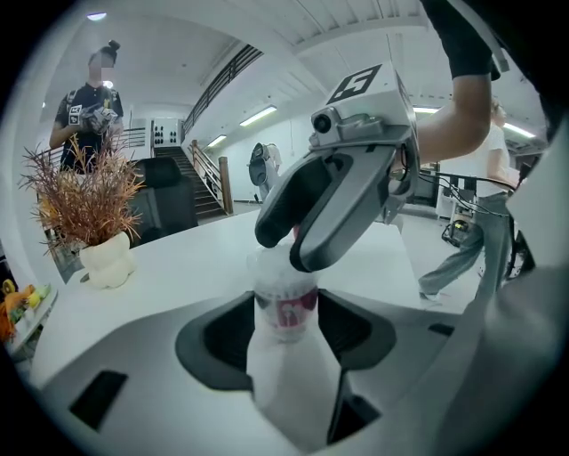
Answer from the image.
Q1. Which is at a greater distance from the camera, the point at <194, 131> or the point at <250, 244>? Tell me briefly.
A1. The point at <194, 131>, it's more distant.

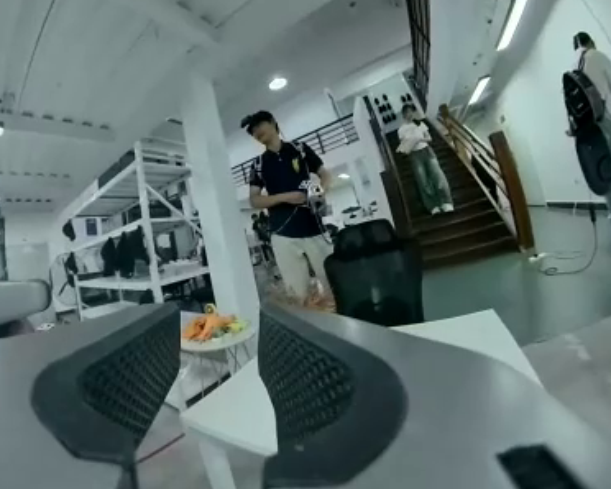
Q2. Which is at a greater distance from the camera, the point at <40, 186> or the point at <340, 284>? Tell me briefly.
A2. The point at <40, 186>, it's more distant.

